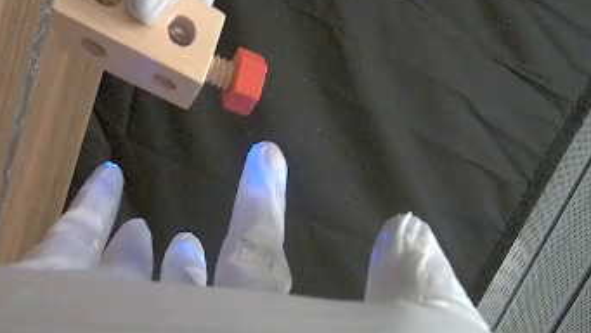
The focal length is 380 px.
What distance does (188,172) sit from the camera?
0.66m

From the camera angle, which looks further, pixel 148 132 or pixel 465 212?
pixel 465 212

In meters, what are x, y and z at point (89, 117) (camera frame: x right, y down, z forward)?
(-0.334, -0.076, 0.588)

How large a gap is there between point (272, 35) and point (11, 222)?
47.6 cm

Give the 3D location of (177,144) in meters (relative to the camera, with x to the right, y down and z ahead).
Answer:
(-0.204, -0.035, 0.647)

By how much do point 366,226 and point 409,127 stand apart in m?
0.18

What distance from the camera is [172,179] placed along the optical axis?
0.65 metres

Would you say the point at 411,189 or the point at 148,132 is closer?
the point at 148,132

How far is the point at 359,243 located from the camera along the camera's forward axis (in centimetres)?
76.6

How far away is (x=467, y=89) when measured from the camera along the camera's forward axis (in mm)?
789

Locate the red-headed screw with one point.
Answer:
[241, 82]

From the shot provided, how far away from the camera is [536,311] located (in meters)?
1.51

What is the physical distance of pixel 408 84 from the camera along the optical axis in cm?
75.5

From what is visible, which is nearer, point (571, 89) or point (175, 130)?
point (175, 130)

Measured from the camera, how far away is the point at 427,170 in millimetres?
787

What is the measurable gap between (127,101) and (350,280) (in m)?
0.52

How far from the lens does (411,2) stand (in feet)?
2.43

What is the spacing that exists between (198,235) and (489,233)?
0.57 m
